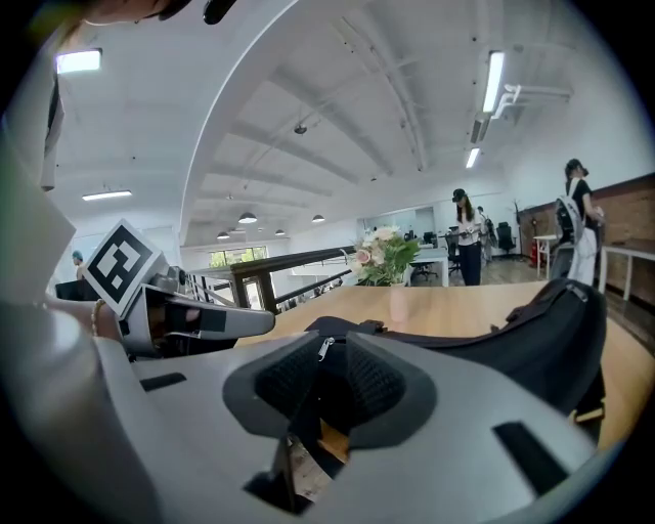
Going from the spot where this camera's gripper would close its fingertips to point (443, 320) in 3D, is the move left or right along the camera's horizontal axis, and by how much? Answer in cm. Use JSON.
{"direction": "right", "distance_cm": 35.9}

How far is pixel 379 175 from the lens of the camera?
5479 mm

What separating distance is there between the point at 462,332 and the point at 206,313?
20.59 inches

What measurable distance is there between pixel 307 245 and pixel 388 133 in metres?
4.692

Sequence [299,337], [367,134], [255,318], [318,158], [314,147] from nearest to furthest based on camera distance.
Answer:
[299,337] → [255,318] → [367,134] → [314,147] → [318,158]

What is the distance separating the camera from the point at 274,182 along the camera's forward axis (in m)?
4.597

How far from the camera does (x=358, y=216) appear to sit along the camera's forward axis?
229.93 inches

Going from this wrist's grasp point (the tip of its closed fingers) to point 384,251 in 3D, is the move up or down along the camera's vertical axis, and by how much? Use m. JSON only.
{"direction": "up", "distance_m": 0.074}

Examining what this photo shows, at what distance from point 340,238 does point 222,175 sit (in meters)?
4.486

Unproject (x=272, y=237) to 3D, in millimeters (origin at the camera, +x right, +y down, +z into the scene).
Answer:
(-2437, -916, 6441)

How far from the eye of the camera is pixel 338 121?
8.441ft

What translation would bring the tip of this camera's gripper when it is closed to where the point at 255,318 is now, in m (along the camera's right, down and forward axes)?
(-0.064, 0.004, 0.028)

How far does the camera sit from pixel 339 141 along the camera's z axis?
3484 mm

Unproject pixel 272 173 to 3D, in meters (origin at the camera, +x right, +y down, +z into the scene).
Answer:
(-1.798, -2.741, 4.419)

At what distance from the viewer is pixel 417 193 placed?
16.277 ft

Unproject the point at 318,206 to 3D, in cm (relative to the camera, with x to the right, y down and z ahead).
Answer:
(-43.4, -225.3, 637.5)

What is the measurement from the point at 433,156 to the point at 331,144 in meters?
3.272

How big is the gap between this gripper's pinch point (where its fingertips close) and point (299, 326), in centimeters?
47.8

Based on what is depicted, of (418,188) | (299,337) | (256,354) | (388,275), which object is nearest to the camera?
(256,354)

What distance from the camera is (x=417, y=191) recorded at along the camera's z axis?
4.957 metres

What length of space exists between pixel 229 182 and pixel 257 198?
124.8 cm

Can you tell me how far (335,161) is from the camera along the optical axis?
4.424 metres

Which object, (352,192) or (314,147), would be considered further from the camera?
(352,192)

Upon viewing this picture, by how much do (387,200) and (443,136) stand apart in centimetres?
290.3

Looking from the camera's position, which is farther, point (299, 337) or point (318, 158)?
point (318, 158)

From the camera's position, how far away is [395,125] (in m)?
2.720

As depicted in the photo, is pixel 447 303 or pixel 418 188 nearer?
pixel 447 303
